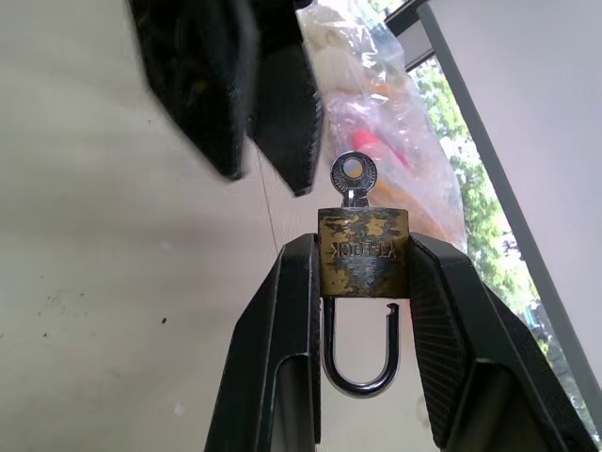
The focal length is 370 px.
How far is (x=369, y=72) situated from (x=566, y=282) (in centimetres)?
46.4

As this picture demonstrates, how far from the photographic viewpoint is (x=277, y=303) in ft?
0.231

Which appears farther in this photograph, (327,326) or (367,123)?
(367,123)

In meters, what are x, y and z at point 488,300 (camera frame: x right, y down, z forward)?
(0.034, 0.013, 0.065)

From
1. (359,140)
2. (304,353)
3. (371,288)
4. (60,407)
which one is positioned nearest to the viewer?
(304,353)

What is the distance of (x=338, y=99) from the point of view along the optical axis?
1.583 feet

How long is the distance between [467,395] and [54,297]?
18.7 centimetres

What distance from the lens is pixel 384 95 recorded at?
518mm

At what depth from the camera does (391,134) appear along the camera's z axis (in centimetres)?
49.4

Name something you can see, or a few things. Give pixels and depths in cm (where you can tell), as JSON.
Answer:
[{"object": "brass padlock", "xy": [363, 251], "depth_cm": 9.5}, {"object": "shackle", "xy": [361, 349]}, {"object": "key", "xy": [352, 178], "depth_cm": 11.5}]

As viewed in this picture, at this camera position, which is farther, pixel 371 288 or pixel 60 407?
pixel 60 407

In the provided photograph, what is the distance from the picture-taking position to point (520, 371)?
2.22 inches

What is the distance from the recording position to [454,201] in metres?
0.496

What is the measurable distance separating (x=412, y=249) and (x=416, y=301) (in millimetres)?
13

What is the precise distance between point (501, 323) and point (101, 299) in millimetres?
190

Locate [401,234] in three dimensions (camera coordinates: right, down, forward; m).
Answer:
(0.028, 0.002, 0.098)

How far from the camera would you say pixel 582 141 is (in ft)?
1.843

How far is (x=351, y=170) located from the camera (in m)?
0.116
